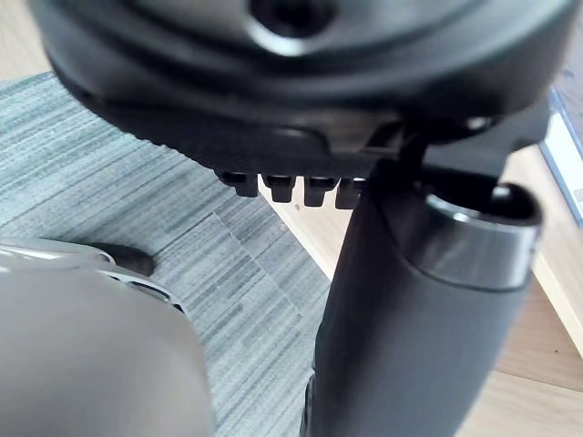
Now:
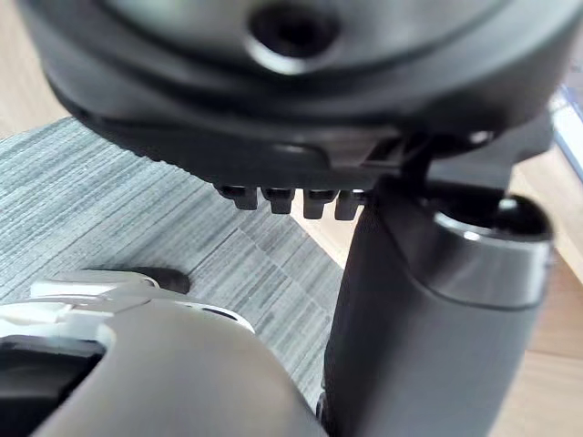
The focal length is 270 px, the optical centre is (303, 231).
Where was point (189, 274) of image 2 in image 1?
[154, 256]
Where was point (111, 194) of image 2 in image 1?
[78, 162]
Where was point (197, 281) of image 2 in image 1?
[162, 264]
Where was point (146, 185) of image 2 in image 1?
[117, 156]
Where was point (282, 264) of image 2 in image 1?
[257, 255]
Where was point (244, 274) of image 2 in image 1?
[215, 261]
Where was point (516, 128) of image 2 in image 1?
moved
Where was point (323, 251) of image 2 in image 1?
[302, 247]
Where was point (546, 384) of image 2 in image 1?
[511, 404]
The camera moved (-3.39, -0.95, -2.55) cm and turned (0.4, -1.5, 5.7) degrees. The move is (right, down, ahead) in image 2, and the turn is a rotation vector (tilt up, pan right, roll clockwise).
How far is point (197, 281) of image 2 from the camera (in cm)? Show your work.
Match in image 1: (162, 264)
Lens distortion: small
Corrected for the turn = (162, 264) rotated by (-0.4, 1.5, -5.7) degrees = (175, 279)
Parallax in x = 175 − 197 = -22 px
Pixels from centre = 175 − 303 = -128 px
Depth = (focal length × move right − pixels from centre × move ahead) ÷ parallax = (270 × (-3.39) − (-128) × (-2.55)) ÷ (-22) = (-915.3 − 326.4) ÷ (-22) = -1241.7 ÷ (-22) = 56.4 cm
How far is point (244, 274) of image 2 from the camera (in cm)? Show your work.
Match in image 1: (215, 261)
Lens distortion: small
Corrected for the turn = (215, 261) rotated by (-0.4, 1.5, -5.7) degrees = (226, 271)
Parallax in x = 226 − 244 = -18 px
Pixels from centre = 226 − 303 = -77 px
Depth = (focal length × move right − pixels from centre × move ahead) ÷ parallax = (270 × (-3.39) − (-77) × (-2.55)) ÷ (-18) = (-915.3 − 196.35) ÷ (-18) = -1111.65 ÷ (-18) = 61.8 cm
